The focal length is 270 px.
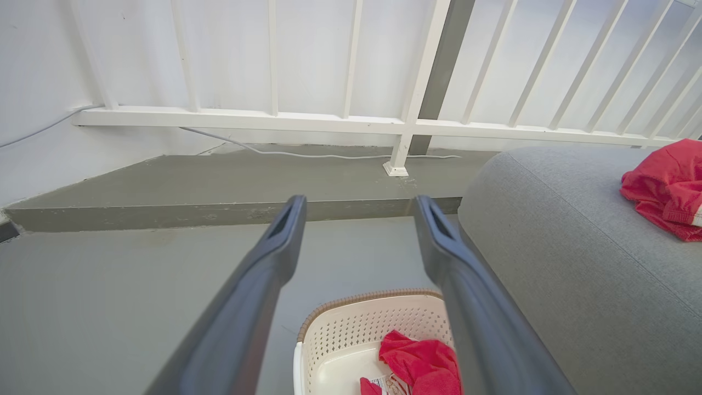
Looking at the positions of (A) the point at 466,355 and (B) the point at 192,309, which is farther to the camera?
(B) the point at 192,309

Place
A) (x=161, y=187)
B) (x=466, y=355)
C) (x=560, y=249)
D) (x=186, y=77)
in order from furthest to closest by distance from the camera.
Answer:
(x=161, y=187), (x=186, y=77), (x=560, y=249), (x=466, y=355)

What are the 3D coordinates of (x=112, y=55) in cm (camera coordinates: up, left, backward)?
(30.4, 53.7, -58.1)

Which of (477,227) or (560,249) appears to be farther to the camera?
(477,227)

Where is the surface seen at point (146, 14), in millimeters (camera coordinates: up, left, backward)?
(414, 479, -607)

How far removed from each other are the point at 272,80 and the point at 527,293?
70.3 centimetres

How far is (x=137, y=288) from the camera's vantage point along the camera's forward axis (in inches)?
21.17

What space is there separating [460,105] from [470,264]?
3.591 ft

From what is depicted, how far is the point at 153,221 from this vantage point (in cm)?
64.7

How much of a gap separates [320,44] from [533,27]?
715 mm

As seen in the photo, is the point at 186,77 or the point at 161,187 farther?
the point at 161,187

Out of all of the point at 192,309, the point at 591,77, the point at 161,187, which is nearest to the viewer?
the point at 192,309

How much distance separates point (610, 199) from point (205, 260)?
80.0 centimetres

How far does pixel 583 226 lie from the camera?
41.2 centimetres

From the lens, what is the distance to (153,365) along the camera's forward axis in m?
0.440

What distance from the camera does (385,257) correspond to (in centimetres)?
69.2

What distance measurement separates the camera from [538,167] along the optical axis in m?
0.517

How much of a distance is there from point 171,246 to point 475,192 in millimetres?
726

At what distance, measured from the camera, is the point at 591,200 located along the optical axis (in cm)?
43.3

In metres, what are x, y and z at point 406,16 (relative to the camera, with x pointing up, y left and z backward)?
(0.541, -0.178, -0.828)

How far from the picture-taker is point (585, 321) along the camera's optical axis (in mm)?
384

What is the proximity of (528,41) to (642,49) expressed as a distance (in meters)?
0.394

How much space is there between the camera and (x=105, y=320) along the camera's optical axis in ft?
1.575
